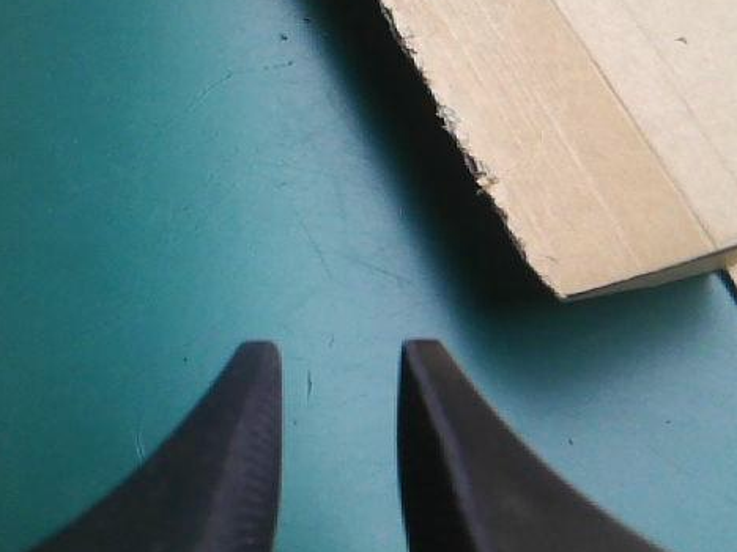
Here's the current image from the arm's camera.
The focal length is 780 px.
How far ahead of the fingertips is the smooth teal-green table cover at (145, 143), measured along the gripper's pointing direction?
1) 28.4cm 2) 17.3cm
Answer: 2) 17.3cm
Side offset from my fingertips to the smooth teal-green table cover at (145, 143)?
1) left: 7.2cm 2) right: 7.2cm
Answer: 1) left: 7.2cm
